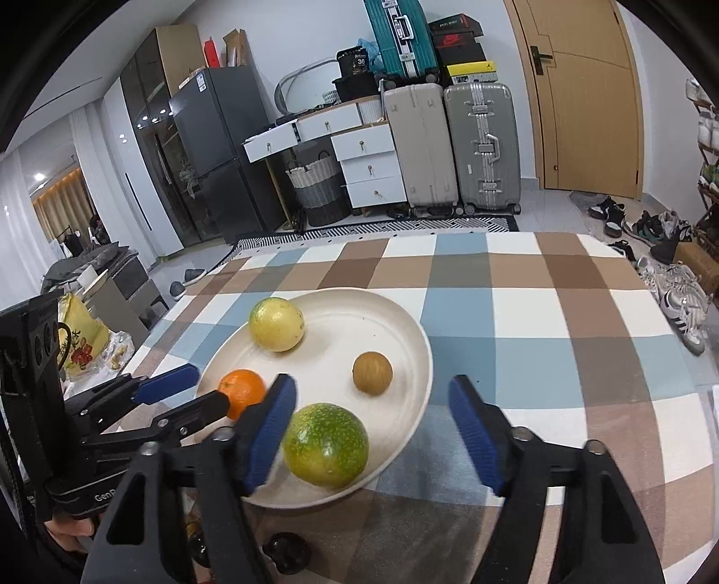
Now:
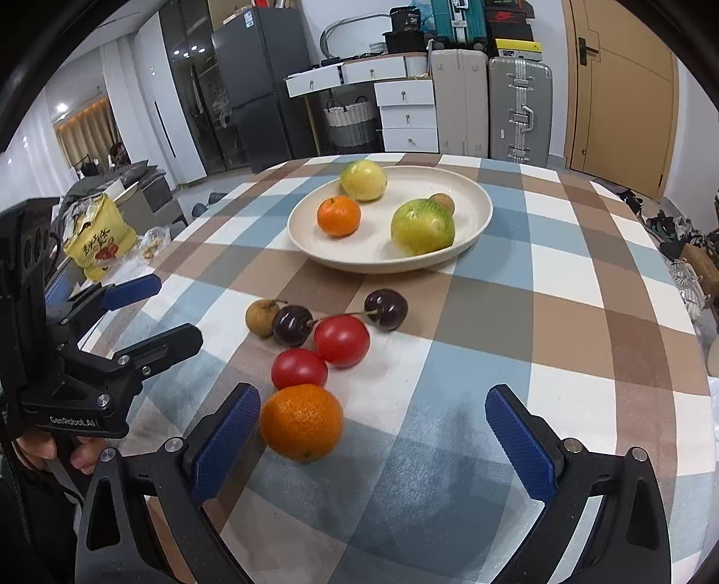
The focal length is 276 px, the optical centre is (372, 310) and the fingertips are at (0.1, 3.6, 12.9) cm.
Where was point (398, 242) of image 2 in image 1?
[292, 469]
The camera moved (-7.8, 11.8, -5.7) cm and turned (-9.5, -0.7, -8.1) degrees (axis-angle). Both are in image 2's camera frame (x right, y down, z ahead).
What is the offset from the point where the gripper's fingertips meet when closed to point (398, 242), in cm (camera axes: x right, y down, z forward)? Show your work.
Match in image 1: (292, 469)
Lens distortion: too large to triangulate
Depth by eye ≈ 21.4 cm
Right of the camera = (x - centre x) * depth / focal length = (398 - 372) * 21.4 / 276 = 2.0 cm
Down from the camera = (y - centre y) * depth / focal length = (242 - 310) * 21.4 / 276 = -5.3 cm
From the fingertips = (right, down, depth) - fingertips = (2.0, -5.3, 21.4) - (0.1, 3.6, 12.9) = (1.9, -8.9, 8.5) cm
Would closing now pinch that exact spot? no
